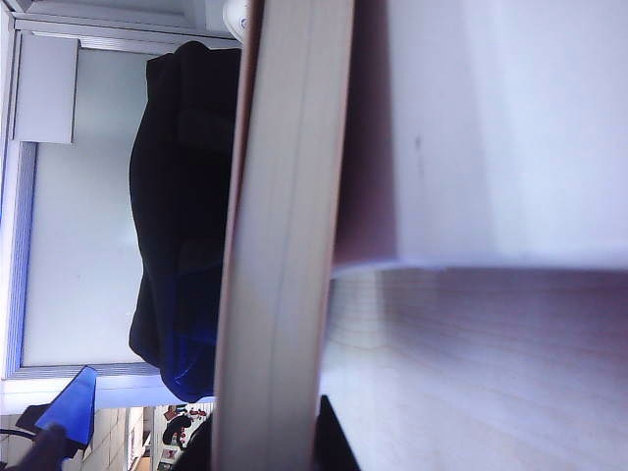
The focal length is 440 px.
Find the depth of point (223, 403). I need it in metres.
0.071 metres
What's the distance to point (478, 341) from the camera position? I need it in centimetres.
17.9 centimetres
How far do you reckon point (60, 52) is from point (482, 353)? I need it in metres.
0.827 metres
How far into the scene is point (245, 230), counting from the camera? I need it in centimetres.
7.0 centimetres
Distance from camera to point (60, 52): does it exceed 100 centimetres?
no
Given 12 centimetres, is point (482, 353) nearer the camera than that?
no
